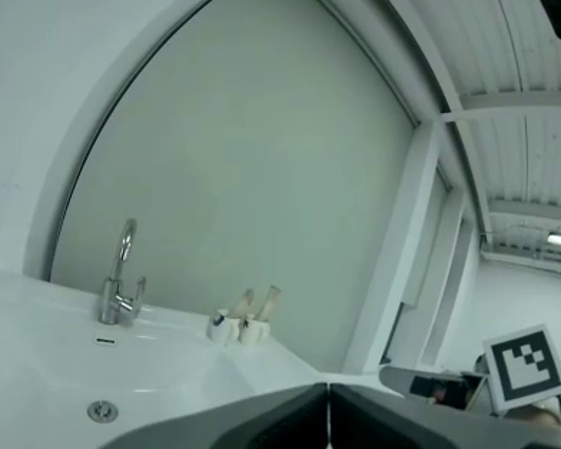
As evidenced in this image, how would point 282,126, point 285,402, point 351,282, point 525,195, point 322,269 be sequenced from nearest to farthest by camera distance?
1. point 285,402
2. point 282,126
3. point 322,269
4. point 351,282
5. point 525,195

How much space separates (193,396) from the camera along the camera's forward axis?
1.440 ft

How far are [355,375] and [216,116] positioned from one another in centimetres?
155.0

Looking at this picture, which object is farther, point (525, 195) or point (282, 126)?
point (525, 195)

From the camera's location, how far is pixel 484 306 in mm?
2475

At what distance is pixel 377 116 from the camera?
1.309 m

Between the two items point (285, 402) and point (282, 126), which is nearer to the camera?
point (285, 402)

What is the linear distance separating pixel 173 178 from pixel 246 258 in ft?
1.282

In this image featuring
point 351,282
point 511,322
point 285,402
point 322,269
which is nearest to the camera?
point 285,402

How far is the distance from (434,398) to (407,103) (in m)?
1.958

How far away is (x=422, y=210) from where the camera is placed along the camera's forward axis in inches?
54.51

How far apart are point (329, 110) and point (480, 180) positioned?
205.9 centimetres

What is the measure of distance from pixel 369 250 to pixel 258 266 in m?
0.784

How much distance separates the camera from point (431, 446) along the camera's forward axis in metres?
0.029

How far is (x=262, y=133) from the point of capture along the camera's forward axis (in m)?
0.902

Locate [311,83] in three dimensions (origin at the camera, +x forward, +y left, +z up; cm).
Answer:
(102.3, -12.1, 70.2)

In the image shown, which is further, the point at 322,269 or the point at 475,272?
the point at 475,272

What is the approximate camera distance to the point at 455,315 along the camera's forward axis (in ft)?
6.876

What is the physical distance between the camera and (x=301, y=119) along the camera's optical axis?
999 millimetres

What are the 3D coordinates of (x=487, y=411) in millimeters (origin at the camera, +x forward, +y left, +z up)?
(77, -158, -141)

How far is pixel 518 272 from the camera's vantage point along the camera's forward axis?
89.23 inches

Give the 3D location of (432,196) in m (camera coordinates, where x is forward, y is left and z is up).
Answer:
(1.869, -1.498, 0.355)

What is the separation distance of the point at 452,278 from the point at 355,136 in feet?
7.863
